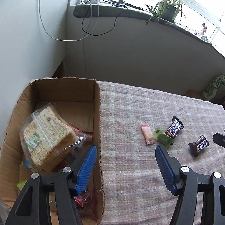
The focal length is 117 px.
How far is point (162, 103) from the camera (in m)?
0.33
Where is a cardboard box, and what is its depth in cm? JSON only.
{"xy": [97, 111], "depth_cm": 20.0}
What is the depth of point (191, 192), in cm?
4.5
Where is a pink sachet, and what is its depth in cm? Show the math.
Position in the image: (147, 135)
Edge pixels: (144, 123), (151, 144)
Span in pixels = √((151 − 144)² + (144 − 123)²) = 22 px
Physical span ≈ 5.0 cm
Distance = focal length × physical span ÷ span in pixels = 117 × 5.0 ÷ 22 = 26.6 cm
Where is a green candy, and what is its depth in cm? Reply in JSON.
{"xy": [163, 139], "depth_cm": 25.0}
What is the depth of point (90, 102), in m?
0.26
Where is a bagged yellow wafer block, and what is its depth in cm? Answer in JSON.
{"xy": [48, 136], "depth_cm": 13.8}
